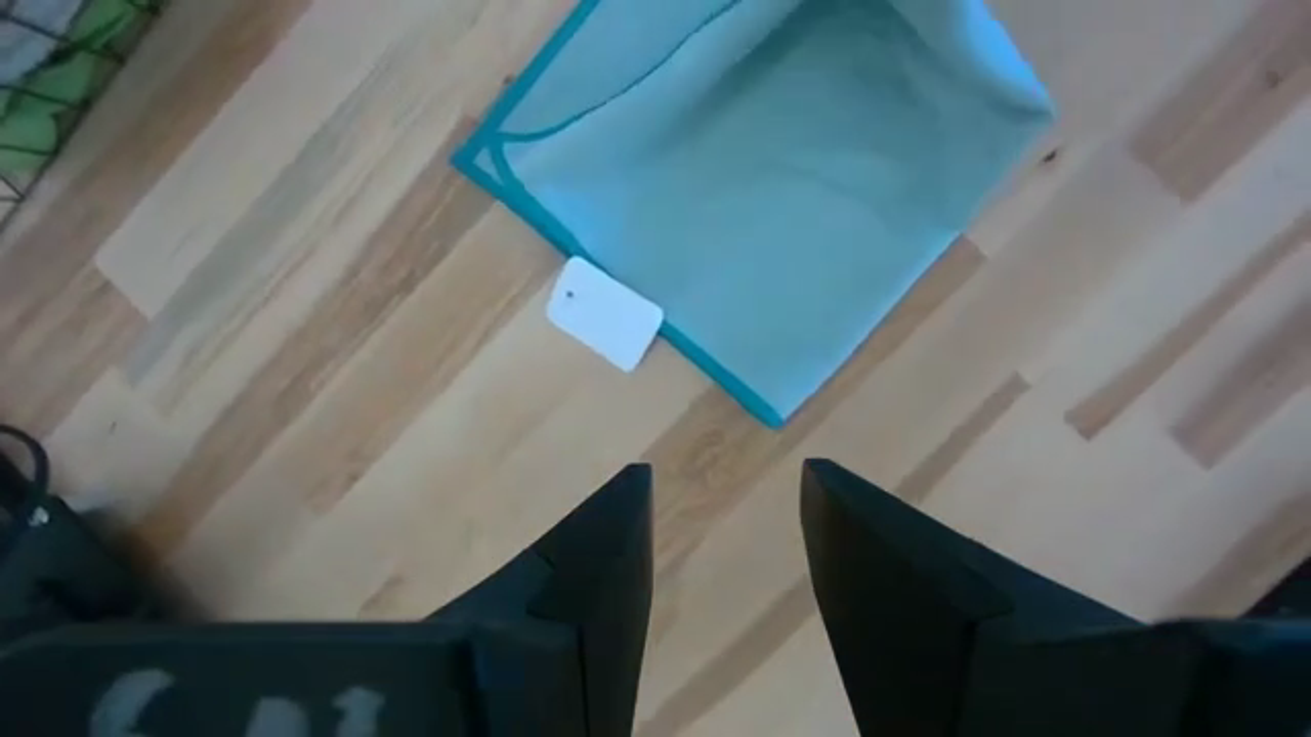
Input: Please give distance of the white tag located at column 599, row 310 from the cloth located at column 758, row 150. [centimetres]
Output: 10 centimetres
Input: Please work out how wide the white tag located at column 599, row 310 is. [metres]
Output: 0.03 metres
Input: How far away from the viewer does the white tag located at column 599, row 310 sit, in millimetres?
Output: 304 millimetres
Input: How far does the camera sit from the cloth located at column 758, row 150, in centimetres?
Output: 30 centimetres
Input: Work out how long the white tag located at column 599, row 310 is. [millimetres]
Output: 52 millimetres
